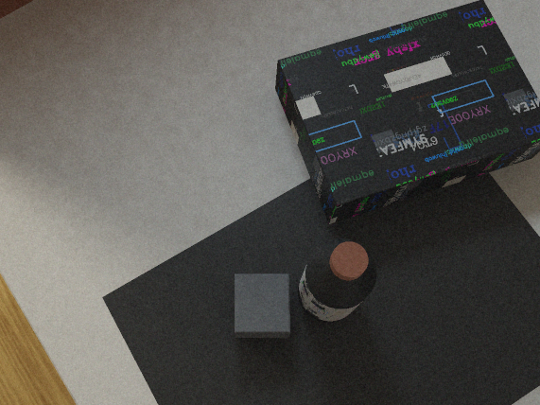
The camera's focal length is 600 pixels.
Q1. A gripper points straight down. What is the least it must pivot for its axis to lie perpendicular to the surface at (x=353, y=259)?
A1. 0 deg

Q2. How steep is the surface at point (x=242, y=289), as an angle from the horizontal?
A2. 0 deg

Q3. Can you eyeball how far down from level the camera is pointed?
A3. 71 deg

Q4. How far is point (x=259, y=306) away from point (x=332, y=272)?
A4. 109 mm

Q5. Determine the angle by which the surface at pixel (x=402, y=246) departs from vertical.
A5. 90 deg

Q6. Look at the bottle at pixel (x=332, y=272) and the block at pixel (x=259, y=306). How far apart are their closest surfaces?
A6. 11 mm

